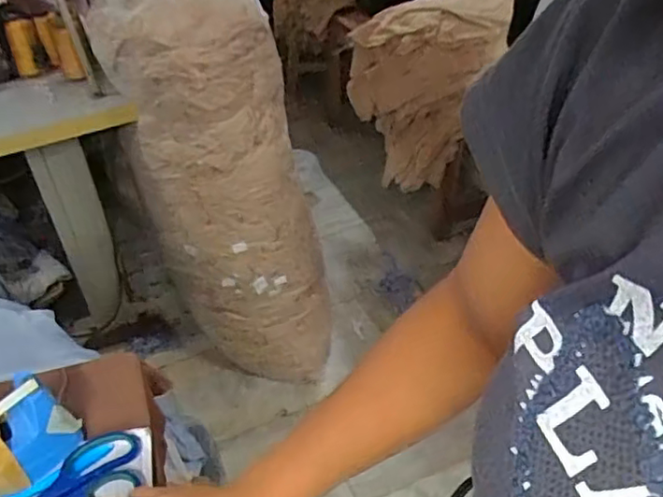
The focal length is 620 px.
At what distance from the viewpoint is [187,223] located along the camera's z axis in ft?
4.487

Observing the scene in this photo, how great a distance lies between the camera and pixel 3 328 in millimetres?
821

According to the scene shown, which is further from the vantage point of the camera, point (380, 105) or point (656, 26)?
point (380, 105)

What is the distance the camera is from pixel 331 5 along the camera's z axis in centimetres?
226.3

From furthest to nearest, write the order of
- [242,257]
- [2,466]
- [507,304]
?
[242,257]
[2,466]
[507,304]

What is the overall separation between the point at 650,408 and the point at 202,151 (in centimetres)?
114.8

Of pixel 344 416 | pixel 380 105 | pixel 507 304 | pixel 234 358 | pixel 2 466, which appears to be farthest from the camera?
pixel 380 105

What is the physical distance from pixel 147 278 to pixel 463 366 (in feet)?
5.482

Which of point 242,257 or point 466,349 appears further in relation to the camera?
point 242,257

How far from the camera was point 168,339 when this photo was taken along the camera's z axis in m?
1.745

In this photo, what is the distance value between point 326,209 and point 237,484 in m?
1.791

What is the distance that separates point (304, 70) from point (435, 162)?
2.856 feet

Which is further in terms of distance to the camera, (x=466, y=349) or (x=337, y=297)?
(x=337, y=297)

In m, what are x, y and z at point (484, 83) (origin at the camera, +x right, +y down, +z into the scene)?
(0.073, -0.078, 0.320)

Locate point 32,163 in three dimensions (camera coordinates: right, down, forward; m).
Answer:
(-0.659, -0.185, 1.337)

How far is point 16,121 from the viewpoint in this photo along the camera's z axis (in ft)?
4.229

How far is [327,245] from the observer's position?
2053 millimetres

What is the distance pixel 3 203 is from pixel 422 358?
1.799m

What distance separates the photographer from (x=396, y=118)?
1.794 m

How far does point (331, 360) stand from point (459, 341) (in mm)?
1390

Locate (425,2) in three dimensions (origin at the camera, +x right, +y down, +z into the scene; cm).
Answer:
(24.1, -64.0, 175.6)

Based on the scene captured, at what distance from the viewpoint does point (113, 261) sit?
166.0cm

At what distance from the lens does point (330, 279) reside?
193.9 cm
